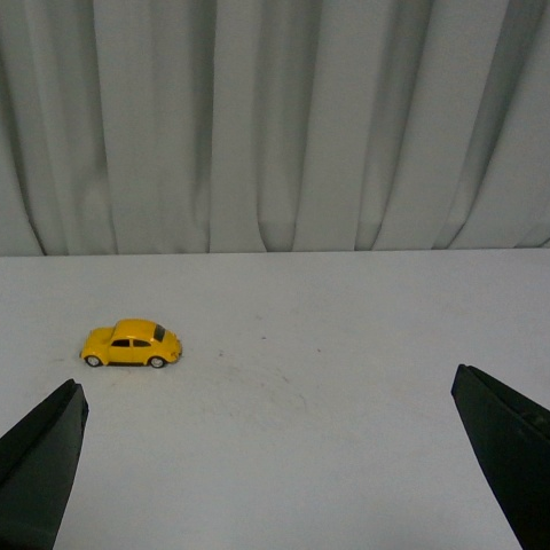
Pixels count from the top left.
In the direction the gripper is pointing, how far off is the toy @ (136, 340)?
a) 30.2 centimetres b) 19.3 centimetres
a
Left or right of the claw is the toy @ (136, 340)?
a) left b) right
a
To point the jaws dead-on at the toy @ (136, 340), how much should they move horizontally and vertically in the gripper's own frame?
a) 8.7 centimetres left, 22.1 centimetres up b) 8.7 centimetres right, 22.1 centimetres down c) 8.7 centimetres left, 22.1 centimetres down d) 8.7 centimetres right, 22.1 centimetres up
c
